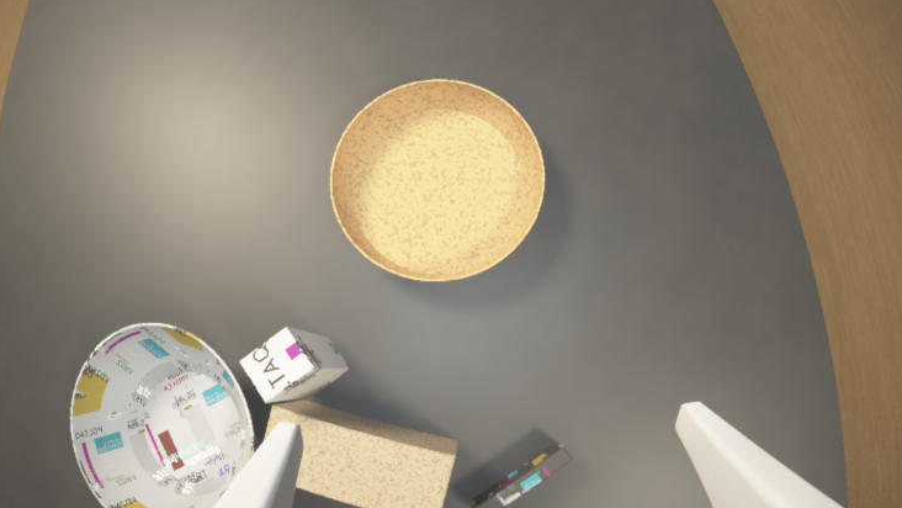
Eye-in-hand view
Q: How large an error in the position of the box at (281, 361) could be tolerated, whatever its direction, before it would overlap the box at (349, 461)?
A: 0.005 m
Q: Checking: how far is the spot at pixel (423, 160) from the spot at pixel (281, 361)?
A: 0.190 m
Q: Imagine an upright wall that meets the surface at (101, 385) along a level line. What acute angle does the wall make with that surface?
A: 28 deg
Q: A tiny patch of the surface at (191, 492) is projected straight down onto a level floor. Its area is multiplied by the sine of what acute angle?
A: 35 deg
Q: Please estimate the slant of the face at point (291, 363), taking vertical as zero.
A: 90 deg
